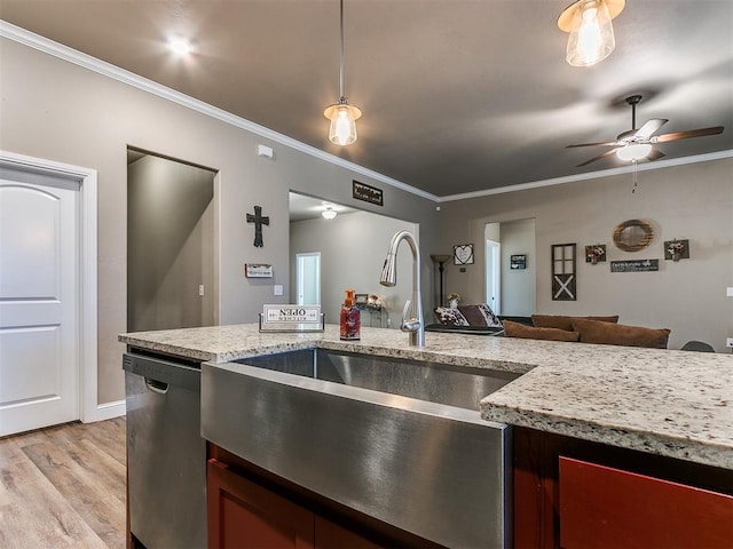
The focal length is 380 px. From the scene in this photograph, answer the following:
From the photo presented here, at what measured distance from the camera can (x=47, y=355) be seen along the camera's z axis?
267 cm

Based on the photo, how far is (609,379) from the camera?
0.79m

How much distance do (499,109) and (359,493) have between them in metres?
3.64

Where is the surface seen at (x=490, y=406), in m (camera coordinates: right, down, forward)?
(0.20, 0.21, 0.61)

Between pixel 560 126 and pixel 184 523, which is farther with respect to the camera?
pixel 560 126

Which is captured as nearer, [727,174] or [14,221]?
[14,221]

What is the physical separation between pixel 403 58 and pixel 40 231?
2.81m

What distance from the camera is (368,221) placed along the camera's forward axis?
734 cm

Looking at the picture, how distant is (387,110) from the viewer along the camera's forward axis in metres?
3.54

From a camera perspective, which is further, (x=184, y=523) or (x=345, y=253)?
(x=345, y=253)

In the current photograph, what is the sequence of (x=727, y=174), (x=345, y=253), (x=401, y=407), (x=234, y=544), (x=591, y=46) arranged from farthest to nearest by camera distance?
(x=345, y=253), (x=727, y=174), (x=591, y=46), (x=234, y=544), (x=401, y=407)

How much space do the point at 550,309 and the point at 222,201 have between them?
499 cm

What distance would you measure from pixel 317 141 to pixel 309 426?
3952 millimetres

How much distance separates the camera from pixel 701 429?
502 mm

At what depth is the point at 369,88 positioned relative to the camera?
315 centimetres

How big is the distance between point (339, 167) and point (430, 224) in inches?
98.7

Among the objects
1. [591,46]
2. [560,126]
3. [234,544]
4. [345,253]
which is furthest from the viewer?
[345,253]

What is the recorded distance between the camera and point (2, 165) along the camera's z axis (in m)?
2.44

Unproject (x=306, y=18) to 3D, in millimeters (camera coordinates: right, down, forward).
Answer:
(-369, -1572, 2350)

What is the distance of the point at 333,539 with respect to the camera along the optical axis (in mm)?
776

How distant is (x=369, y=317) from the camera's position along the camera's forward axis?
24.0 feet

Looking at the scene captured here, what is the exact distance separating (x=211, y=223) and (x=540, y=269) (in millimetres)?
4889

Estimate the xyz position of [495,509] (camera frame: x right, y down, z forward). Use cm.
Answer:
(19, 34, 56)
